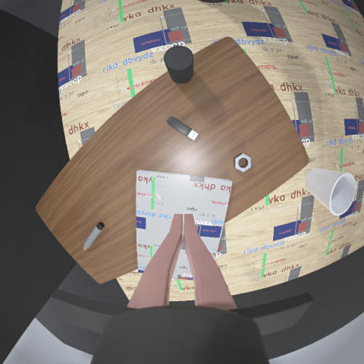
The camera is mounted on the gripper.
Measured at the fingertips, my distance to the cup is 23 cm.
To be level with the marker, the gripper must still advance 14 cm.
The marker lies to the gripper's left.
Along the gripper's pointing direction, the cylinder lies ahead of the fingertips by 8 cm.
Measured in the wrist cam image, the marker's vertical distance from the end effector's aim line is 12 cm down.
